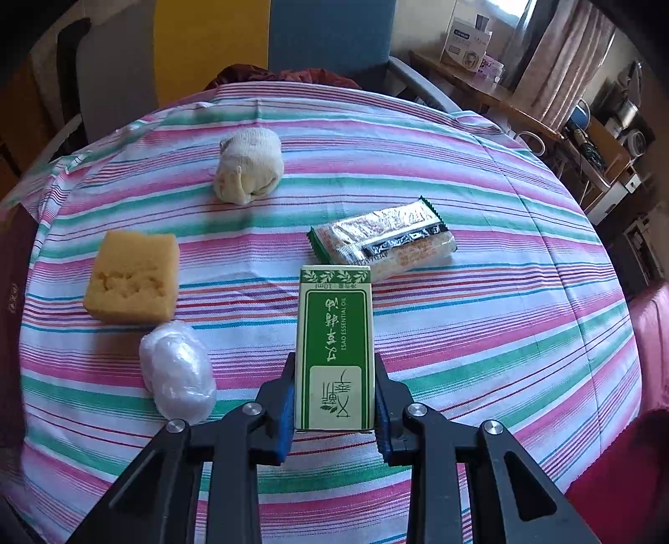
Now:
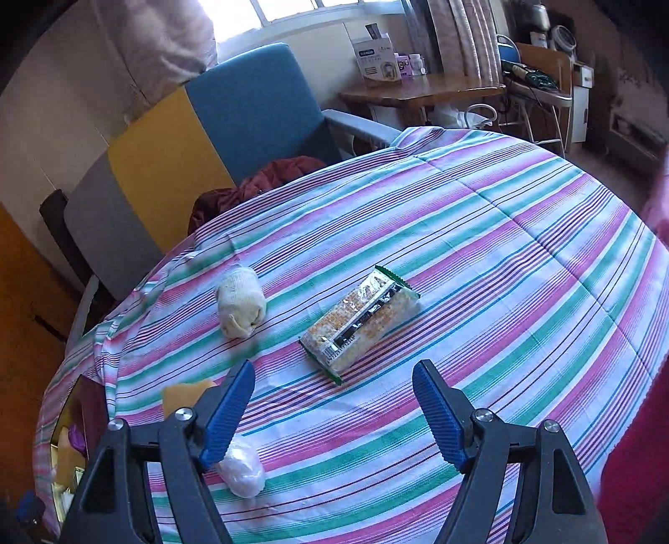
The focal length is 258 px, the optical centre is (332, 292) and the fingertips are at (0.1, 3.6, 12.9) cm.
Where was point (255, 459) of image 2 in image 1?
[207, 369]
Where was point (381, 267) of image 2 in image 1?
[427, 201]
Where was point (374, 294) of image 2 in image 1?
[417, 222]
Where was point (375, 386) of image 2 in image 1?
[387, 322]
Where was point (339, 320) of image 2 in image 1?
[371, 229]
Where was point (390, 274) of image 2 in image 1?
[436, 213]
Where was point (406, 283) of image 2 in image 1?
[448, 230]
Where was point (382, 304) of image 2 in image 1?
[424, 236]
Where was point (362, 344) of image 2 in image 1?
[391, 266]
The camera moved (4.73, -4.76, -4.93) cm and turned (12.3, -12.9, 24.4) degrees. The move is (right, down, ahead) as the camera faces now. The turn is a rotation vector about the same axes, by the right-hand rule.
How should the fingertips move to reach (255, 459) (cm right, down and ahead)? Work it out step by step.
Match in image 1: (207, 369)
Lens distortion: too large to triangulate
Estimated depth ≈ 15.5 cm
Right of the camera ≈ -5.8 cm
Down from the camera ≈ 12.4 cm
From the fingertips = (right, down, depth) − fingertips = (-5.8, 12.4, 15.5) − (0.1, 3.6, 12.9) = (-5.9, 8.8, 2.6) cm
Between the fingers? no
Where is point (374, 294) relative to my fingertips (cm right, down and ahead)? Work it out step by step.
Match in image 1: (417, 222)
Lens distortion: small
With the camera's turn undone = (417, 222) rotated by (-12.3, 12.9, -24.4) degrees = (452, 232)
Disparity in x = 452 − 374 = 78 px
Pixels from centre = 452 − 332 = 120 px
Depth = (focal length × move right − pixels from centre × move ahead) / disparity = (258 × 4.73 − 120 × (-4.93)) / 78 = (1220.34 − (-591.6)) / 78 = 1811.94 / 78 = 23.2 cm
Right of the camera = (x − centre x) × depth / focal length = (374 − 332) × 23.2 / 258 = 3.8 cm
Down from the camera = (y − centre y) × depth / focal length = (294 − 292) × 23.2 / 258 = 0.2 cm
From the fingertips = (right, down, depth) − fingertips = (3.8, 0.2, 23.2) − (0.1, 3.6, 12.9) = (3.7, -3.4, 10.3) cm
Between the fingers? no
